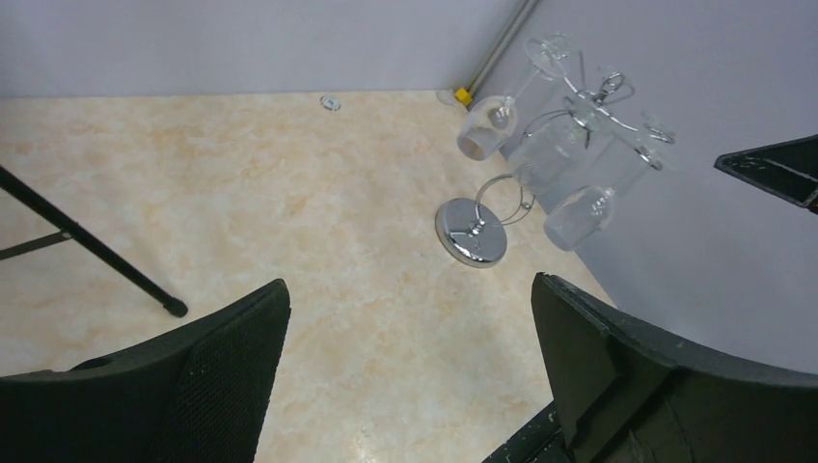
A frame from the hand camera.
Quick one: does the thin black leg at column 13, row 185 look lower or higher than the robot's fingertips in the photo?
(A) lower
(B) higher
B
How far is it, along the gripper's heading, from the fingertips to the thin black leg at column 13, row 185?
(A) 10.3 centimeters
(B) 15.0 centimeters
B
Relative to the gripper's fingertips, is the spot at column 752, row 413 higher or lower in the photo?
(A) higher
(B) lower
B
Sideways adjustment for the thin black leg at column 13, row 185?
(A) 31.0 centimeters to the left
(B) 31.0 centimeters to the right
A
